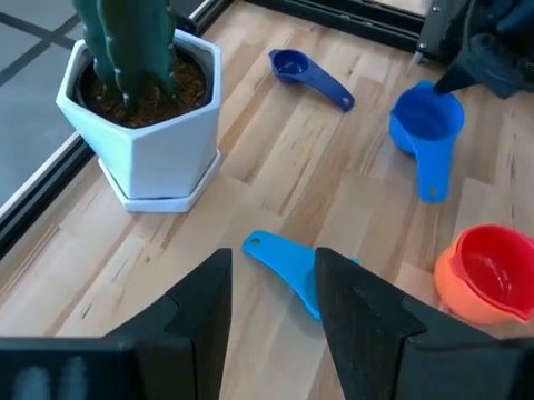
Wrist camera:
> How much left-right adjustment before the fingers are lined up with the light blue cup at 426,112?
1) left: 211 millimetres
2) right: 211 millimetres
2)
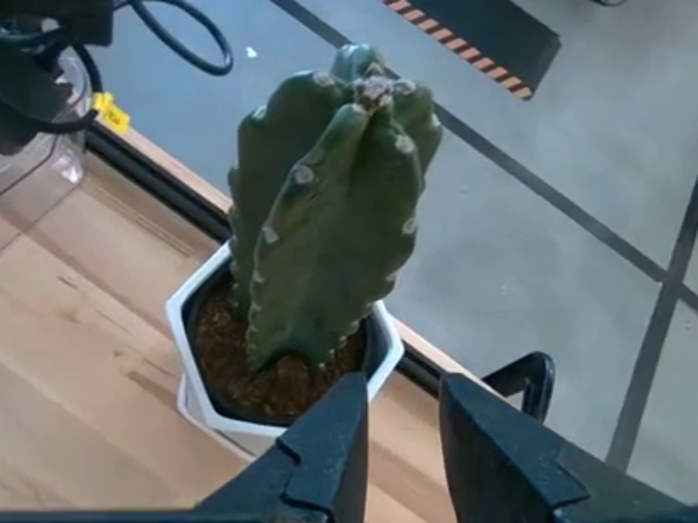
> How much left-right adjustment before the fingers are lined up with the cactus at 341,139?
left: 15 millimetres
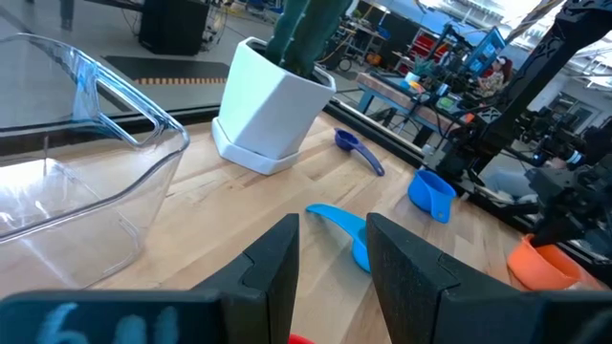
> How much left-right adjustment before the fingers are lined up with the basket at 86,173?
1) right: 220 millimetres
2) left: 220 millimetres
2)
